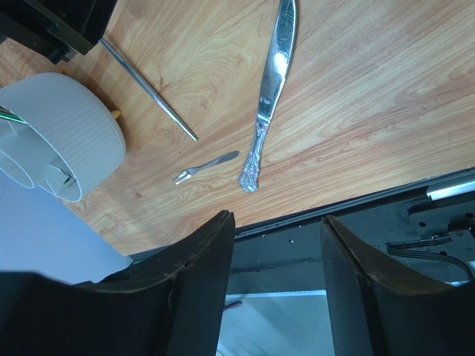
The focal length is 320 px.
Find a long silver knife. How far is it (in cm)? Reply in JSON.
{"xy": [284, 35], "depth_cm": 24.0}
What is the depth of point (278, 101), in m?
0.286
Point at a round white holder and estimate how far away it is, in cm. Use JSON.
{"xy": [75, 139], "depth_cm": 35.3}
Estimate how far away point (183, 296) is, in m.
0.075
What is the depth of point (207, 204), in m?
0.460
